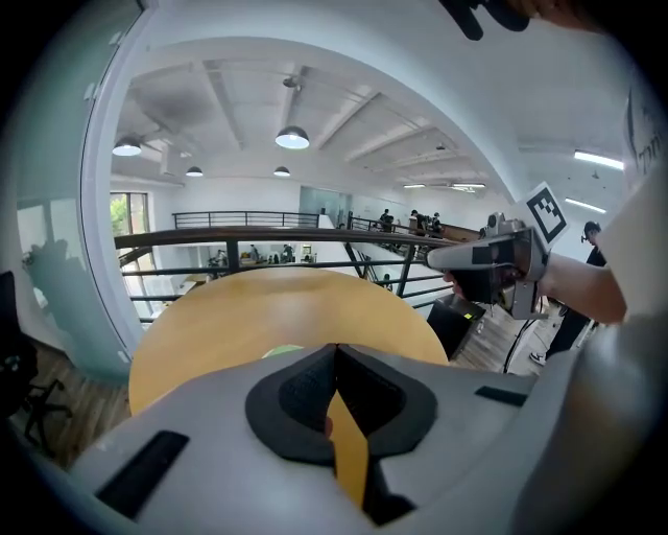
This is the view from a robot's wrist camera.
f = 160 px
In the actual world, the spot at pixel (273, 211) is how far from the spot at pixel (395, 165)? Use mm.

5101 millimeters

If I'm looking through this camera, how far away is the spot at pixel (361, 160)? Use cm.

582 centimeters

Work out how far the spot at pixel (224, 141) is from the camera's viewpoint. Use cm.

377 centimeters

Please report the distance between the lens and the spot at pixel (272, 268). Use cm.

92 centimeters

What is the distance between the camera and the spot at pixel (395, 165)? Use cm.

530 centimeters

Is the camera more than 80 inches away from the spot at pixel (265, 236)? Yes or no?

No

